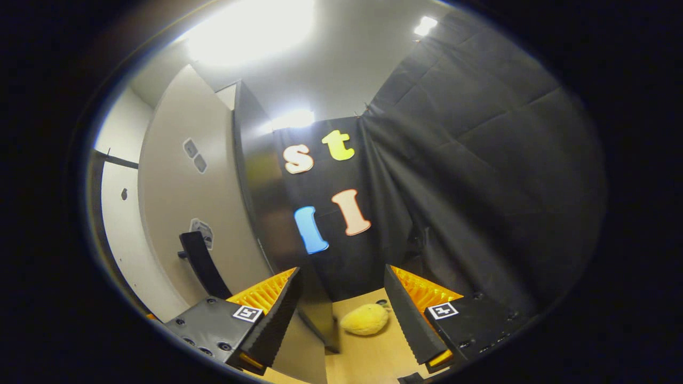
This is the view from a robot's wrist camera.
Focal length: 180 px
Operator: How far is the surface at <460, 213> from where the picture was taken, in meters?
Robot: About 0.577 meters
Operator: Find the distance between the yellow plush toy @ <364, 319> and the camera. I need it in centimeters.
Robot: About 42.2 centimeters
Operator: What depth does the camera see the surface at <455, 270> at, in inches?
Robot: About 23.5 inches
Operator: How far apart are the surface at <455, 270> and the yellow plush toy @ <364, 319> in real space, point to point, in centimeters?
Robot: About 49.6 centimeters
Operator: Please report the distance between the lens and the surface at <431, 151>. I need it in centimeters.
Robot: About 64.2 centimeters
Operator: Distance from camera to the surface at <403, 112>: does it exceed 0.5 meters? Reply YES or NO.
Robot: YES
